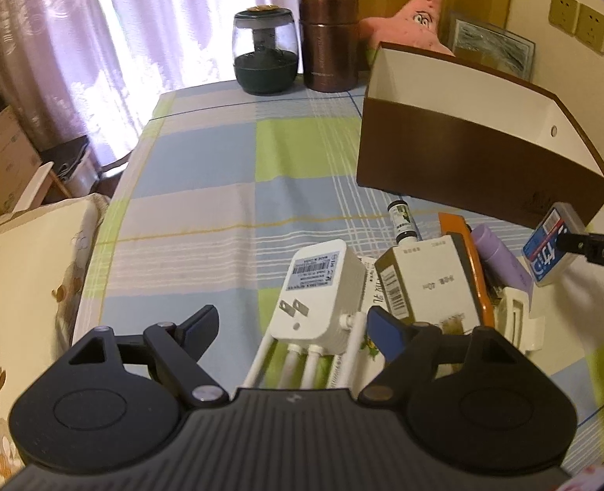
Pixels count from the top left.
The copper canister at (328,42) has a depth from the camera of 413 millimeters.
Measured from the camera, the spot at pixel (500,140) is 225 millimeters away.
From the camera's viewpoint, the farther of the brown box at (457,163) and the white clip at (519,319) is the brown box.
For the spot at pixel (492,121) versus the white plug-in router at (317,292), the deeper object is the spot at pixel (492,121).
The camera sees the white carton at (426,284) at a depth of 192 millimeters.
The camera sees the lilac tube at (501,257) at a depth of 232 millimeters.
